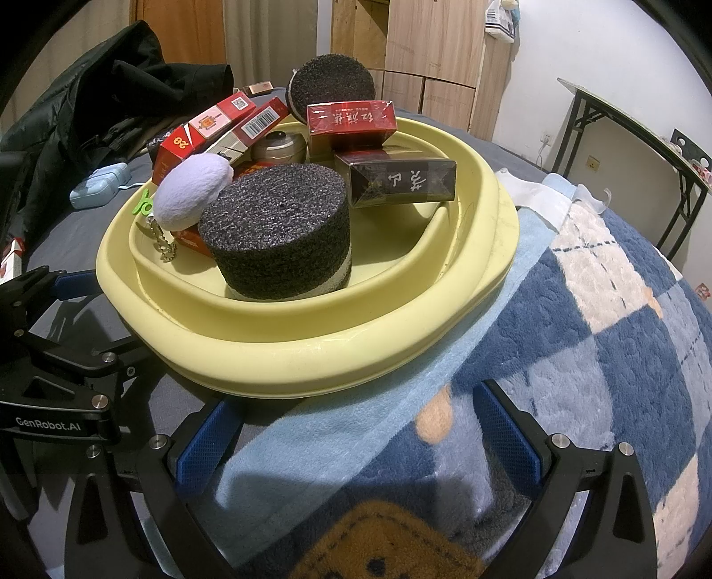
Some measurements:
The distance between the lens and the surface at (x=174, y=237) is 6.1 in.
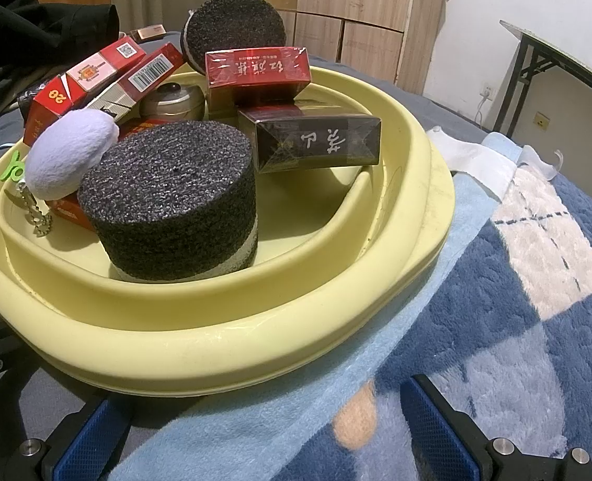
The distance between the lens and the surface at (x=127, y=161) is 4.3 in.
